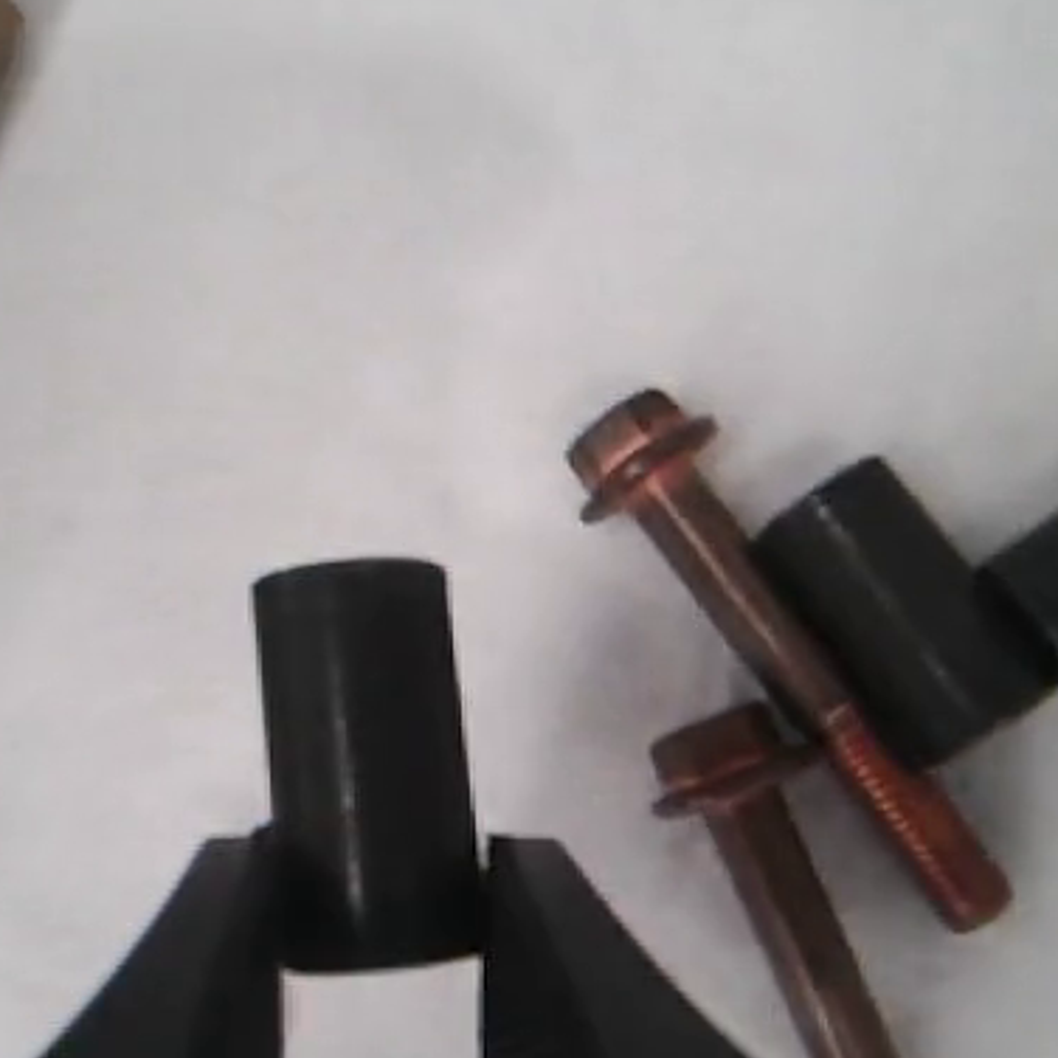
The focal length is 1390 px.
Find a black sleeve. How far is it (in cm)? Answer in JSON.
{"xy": [364, 758], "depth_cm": 11.4}
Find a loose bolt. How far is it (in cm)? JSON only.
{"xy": [786, 927], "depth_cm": 17.0}
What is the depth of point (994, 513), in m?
0.175
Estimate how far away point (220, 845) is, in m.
0.113
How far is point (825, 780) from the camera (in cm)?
17.9
